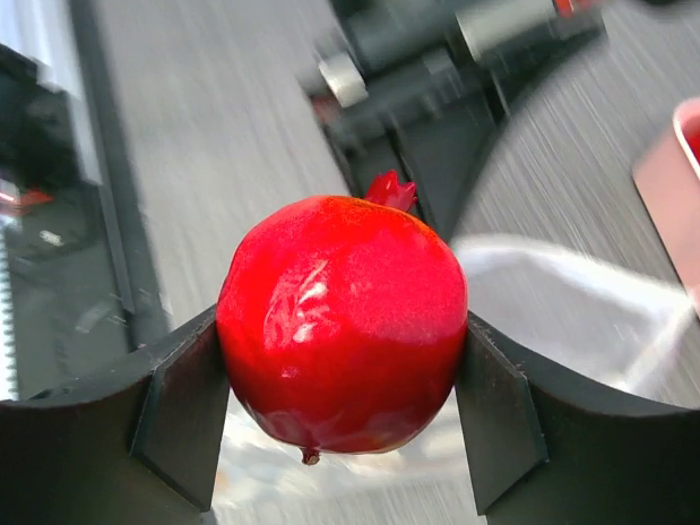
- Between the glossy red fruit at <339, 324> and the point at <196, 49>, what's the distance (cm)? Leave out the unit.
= 52.5
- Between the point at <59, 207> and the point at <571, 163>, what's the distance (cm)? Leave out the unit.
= 52.7
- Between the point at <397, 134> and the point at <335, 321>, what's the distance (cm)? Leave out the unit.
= 7.8
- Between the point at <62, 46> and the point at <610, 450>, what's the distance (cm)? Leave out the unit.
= 65.4
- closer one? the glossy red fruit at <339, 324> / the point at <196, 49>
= glossy red fruit at <339, 324>
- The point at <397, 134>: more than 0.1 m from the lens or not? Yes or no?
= yes
